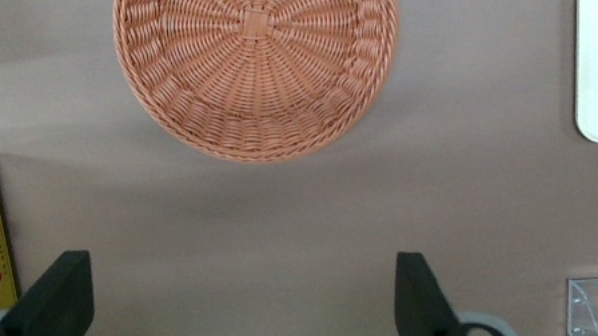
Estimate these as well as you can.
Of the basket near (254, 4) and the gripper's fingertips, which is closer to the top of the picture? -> the basket near (254, 4)
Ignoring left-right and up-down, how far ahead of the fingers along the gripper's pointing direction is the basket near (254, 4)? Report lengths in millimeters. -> about 428 millimeters
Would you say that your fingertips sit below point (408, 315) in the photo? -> no
